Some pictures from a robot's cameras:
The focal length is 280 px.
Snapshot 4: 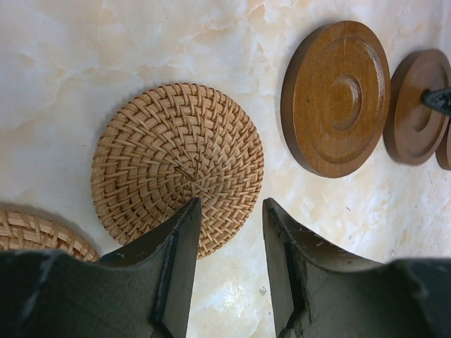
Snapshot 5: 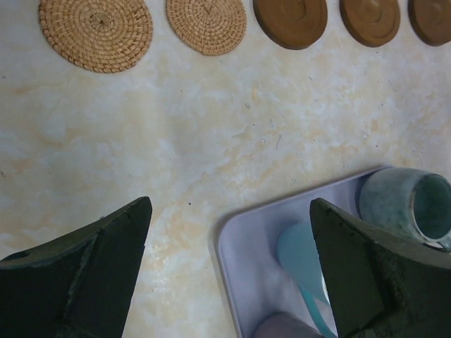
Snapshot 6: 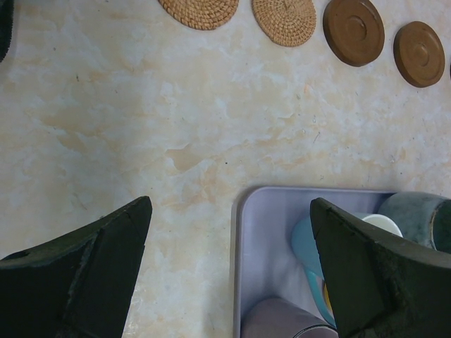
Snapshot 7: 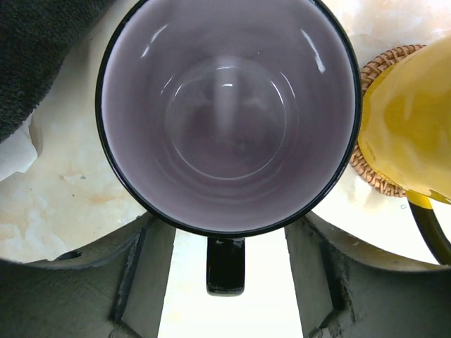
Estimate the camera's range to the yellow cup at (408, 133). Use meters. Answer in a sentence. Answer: Its depth is about 0.121m.
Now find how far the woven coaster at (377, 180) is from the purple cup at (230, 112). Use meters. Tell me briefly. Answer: ~0.118m
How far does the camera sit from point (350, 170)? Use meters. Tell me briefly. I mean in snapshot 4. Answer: Roughly 0.214m.
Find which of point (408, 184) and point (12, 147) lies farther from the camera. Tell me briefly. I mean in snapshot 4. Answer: Probably point (408, 184).
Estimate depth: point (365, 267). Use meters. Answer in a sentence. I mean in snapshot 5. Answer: I'd say 0.087m.
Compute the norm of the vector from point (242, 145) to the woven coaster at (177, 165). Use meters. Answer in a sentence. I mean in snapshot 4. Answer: I get 0.041m.
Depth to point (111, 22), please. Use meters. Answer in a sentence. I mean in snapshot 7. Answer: It's roughly 0.174m from the lens.
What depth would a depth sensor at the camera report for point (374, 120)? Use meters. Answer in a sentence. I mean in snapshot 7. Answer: I'd estimate 0.150m.
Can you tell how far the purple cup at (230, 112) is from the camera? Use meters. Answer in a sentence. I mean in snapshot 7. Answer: That's 0.135m.
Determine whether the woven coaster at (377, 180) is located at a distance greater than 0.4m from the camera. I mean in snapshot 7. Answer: No.
